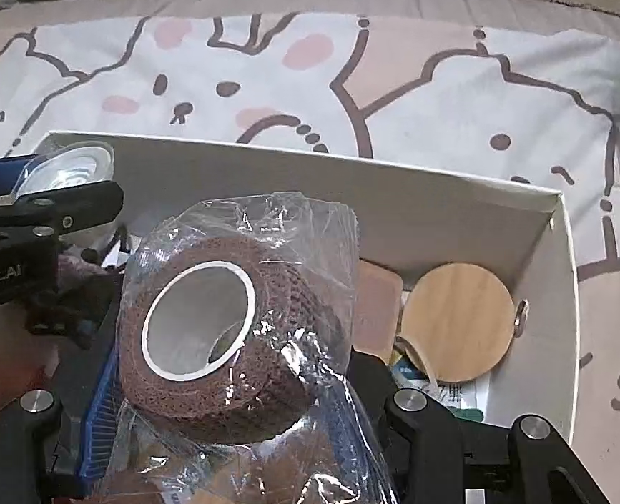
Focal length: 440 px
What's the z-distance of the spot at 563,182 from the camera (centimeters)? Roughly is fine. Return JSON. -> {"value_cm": 33}
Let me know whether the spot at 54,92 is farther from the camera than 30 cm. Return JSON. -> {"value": true}
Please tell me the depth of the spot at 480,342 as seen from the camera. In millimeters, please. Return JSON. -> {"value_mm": 234}
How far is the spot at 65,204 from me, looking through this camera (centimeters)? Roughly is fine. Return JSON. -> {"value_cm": 15}
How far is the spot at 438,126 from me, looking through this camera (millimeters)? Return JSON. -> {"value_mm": 361}
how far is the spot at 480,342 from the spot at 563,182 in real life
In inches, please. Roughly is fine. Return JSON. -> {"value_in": 7}
